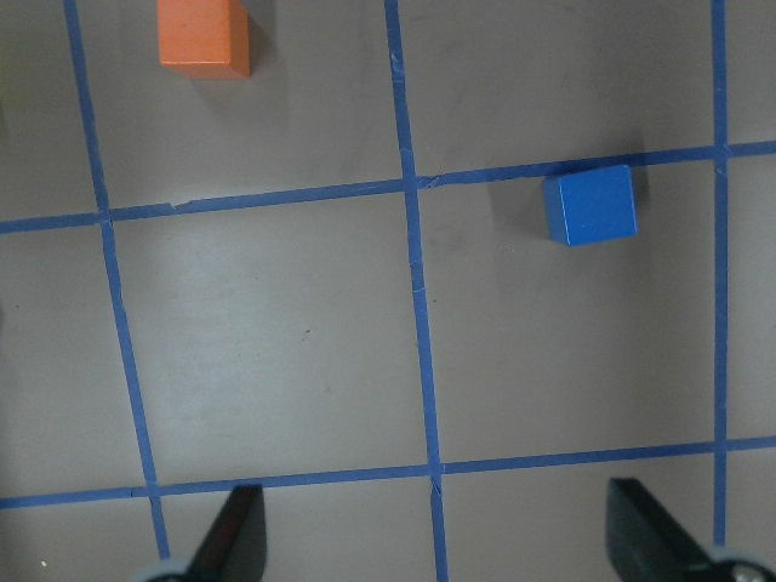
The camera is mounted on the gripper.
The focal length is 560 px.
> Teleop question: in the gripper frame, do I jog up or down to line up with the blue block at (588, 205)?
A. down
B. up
B
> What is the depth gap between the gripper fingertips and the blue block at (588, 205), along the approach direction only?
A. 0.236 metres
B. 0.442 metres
A
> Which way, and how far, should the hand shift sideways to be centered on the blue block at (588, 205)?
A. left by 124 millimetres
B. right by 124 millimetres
B
